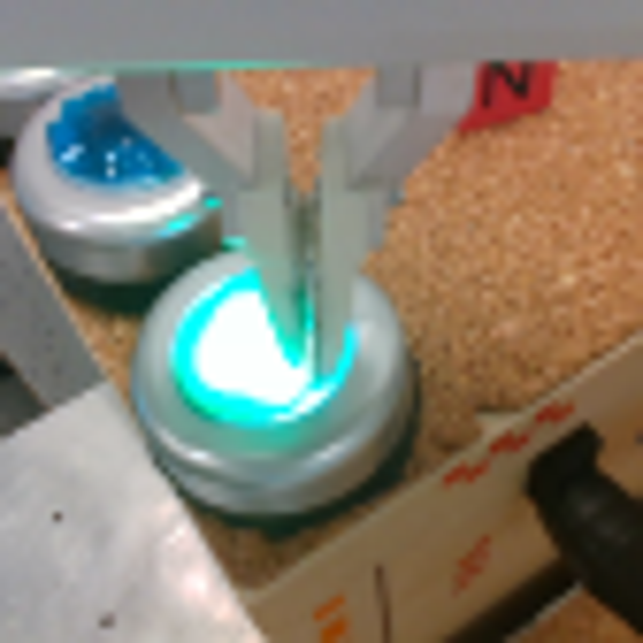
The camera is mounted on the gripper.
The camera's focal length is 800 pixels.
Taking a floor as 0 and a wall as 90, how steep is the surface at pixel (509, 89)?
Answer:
About 88°
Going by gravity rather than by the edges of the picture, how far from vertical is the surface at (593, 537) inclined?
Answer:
About 45°
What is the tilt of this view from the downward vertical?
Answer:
About 34°
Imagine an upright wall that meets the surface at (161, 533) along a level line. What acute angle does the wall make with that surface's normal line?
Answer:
About 1°
